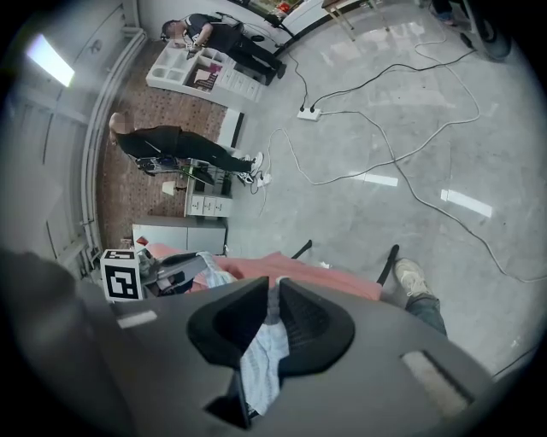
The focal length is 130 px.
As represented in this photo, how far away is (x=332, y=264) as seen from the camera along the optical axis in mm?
692

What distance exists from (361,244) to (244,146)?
78.92 inches

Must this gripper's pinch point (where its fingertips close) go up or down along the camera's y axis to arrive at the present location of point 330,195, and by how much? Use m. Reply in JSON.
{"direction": "up", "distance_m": 0.162}

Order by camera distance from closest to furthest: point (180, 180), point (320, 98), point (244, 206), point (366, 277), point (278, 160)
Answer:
1. point (366, 277)
2. point (320, 98)
3. point (278, 160)
4. point (244, 206)
5. point (180, 180)

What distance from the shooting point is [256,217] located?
140.3 cm

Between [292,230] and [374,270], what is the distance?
0.600m

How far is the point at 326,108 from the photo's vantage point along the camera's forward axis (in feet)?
2.476

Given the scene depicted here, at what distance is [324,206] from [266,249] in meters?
0.720

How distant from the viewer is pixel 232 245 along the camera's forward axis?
1971 mm

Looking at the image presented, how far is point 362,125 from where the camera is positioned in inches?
22.31

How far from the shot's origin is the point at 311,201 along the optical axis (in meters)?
0.845

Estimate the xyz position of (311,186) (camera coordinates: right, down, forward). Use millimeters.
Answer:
(239, -188, 852)

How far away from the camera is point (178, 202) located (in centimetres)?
202.9

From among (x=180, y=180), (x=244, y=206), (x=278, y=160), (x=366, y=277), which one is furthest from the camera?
(x=180, y=180)

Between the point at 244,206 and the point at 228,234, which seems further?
the point at 228,234

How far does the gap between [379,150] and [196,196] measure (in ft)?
6.919

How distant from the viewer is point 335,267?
67.2cm

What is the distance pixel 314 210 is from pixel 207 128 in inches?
94.88

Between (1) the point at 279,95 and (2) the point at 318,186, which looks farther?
(1) the point at 279,95

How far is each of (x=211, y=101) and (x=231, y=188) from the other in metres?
1.702

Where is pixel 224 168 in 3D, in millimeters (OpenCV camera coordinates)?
(-566, -494, 1298)

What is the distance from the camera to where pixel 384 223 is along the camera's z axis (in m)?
0.498

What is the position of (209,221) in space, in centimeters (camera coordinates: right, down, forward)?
(-127.6, 14.5, 229.9)

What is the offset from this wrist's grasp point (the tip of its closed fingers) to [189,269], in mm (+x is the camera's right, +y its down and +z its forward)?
(-145, 44, 82)

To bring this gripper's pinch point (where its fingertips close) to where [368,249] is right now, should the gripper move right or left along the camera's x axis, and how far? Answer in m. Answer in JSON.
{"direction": "right", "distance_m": 0.462}

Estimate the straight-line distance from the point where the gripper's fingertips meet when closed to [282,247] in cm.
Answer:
96.2

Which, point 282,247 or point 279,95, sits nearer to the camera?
point 282,247
